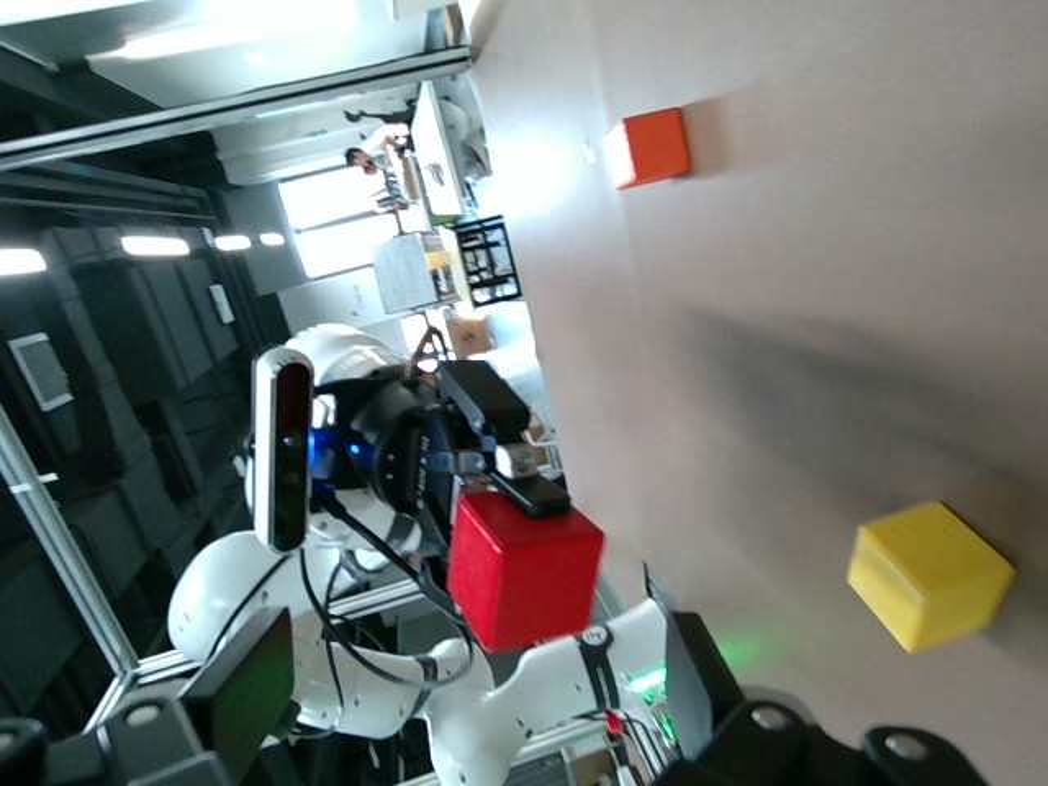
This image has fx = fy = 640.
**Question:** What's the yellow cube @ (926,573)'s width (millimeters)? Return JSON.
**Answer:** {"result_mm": 66}

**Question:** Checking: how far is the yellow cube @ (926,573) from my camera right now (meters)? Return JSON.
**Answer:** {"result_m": 0.305}

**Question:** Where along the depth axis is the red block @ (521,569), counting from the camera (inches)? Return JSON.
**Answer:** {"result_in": 8.6}

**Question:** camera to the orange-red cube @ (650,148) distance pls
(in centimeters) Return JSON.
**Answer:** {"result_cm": 50.5}

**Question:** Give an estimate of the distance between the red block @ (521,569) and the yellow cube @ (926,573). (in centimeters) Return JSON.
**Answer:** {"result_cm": 21.6}

